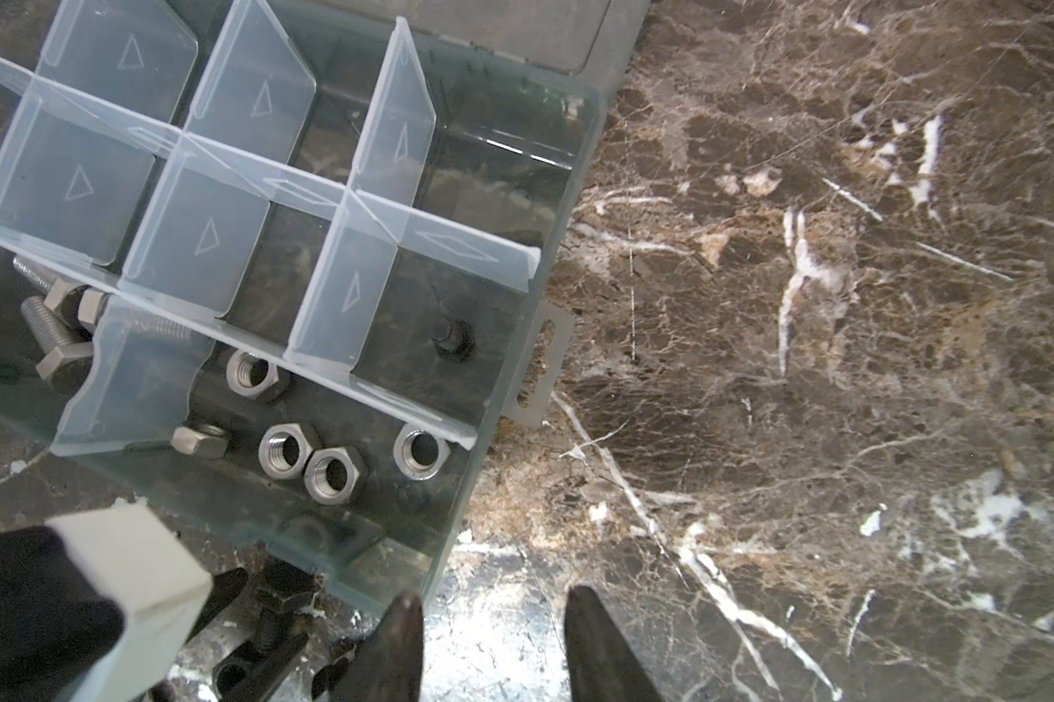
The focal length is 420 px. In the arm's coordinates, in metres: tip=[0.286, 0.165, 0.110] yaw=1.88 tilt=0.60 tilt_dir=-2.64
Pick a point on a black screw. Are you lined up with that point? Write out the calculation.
Black screw: pixel (452, 337)
Going straight down, the gripper lands at: (520, 516)
Offset right in the image ≈ -0.030 m
Offset up in the image ≈ 0.078 m
Image right, in the arm's axes = (cos(yaw), sin(yaw)) = (cos(1.88), sin(1.88)) = (-0.304, 0.953)
Image up, in the arm's axes = (-sin(yaw), cos(yaw)) = (-0.953, -0.304)
Move = offset right × image right + offset up × image up = -0.030 × (-0.304, 0.953) + 0.078 × (-0.953, -0.304) = (-0.065, -0.052) m
New position = tip + move = (0.286, 0.165) + (-0.065, -0.052) = (0.221, 0.113) m
Length of the move = √((-0.065)² + (-0.052)²) = 0.083 m
Lined up (within 0.02 m)? 0.083 ≥ 0.02, so no
